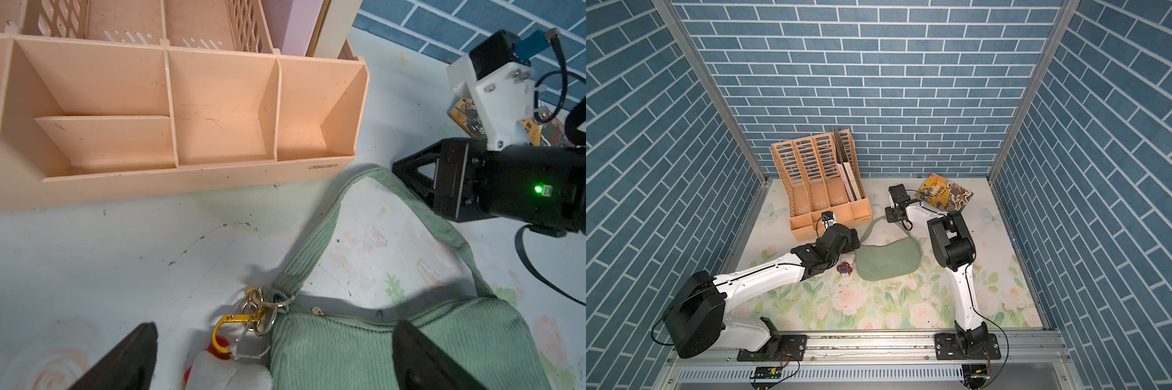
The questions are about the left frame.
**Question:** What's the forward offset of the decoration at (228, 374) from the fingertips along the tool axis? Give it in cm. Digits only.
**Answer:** 3.3

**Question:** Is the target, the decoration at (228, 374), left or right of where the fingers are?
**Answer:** left

